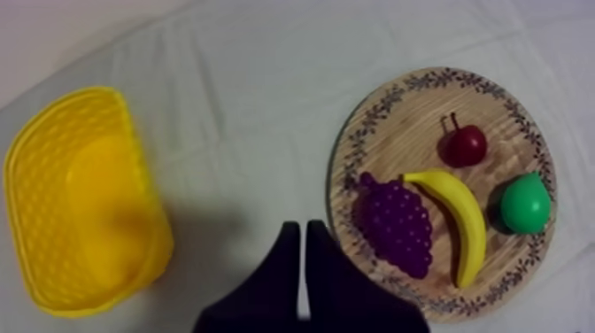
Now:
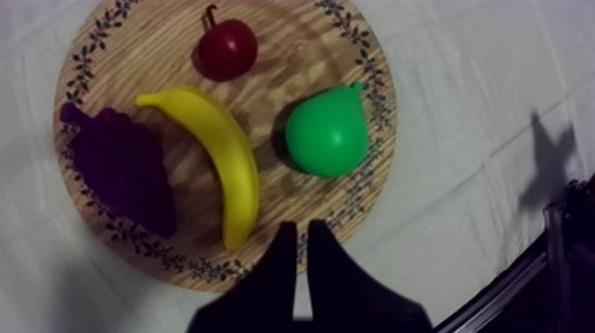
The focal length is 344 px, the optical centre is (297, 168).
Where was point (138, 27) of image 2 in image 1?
[399, 121]
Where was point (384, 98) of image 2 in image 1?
[550, 181]
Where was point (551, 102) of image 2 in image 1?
out of view
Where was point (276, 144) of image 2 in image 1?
[489, 214]
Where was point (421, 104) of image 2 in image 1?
[569, 185]
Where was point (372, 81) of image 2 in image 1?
[543, 169]
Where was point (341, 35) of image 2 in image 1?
[524, 138]
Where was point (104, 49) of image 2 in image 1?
[373, 134]
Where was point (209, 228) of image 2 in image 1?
[444, 274]
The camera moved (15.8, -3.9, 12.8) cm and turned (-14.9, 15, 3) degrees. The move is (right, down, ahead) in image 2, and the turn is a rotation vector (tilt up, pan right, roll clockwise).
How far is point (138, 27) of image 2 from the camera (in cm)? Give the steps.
Match in image 1: (399, 121)
Lens distortion: too large to triangulate
Estimated depth ≈ 26.9 cm
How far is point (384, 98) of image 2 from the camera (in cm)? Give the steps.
Match in image 1: (550, 181)
Lens distortion: too large to triangulate
Estimated depth ≈ 32.3 cm
